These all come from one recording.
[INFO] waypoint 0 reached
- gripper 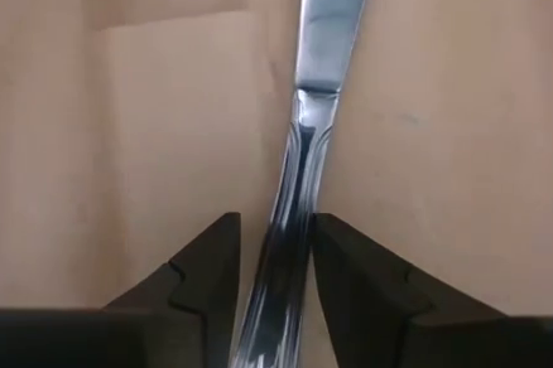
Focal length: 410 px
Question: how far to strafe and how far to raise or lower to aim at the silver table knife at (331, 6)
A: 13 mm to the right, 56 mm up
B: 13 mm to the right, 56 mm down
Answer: A

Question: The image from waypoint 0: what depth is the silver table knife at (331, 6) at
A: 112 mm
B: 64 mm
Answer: A

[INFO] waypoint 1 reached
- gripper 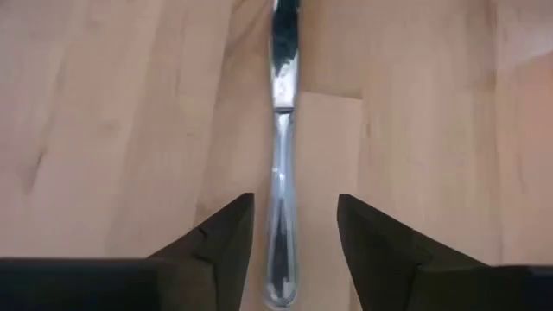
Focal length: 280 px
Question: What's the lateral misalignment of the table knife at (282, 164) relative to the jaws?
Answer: 6 mm to the left.

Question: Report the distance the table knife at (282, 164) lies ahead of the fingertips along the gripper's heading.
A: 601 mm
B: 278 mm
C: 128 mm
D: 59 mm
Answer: D

